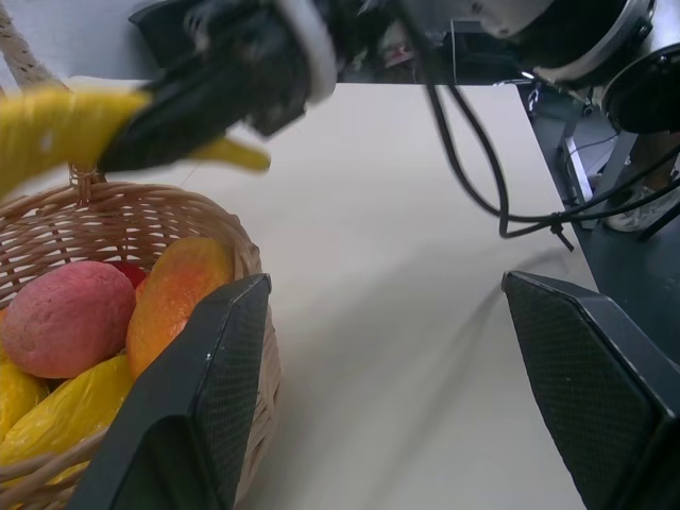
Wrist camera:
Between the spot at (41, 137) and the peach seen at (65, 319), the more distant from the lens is the peach seen at (65, 319).
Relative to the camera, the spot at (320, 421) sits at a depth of 25 centimetres.
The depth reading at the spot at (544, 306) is 8 centimetres.
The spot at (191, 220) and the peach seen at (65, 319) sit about 9 centimetres from each other.
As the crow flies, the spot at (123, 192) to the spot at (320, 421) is 19 centimetres.
